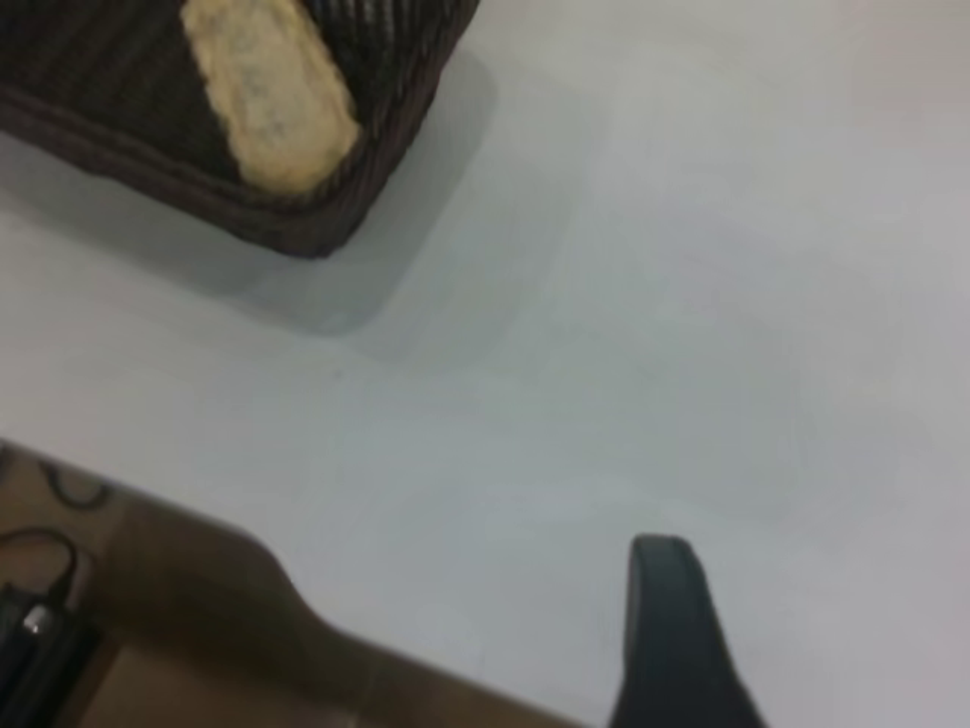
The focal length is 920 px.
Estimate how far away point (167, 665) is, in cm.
113.7
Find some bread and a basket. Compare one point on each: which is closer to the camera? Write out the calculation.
Bread: at (272, 91), depth ≈ 44.4 cm
Basket: at (381, 152), depth ≈ 39.6 cm
Comparison: 39.6 < 44.4
Closer to the camera: basket
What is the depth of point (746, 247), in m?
0.485
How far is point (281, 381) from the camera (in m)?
0.450
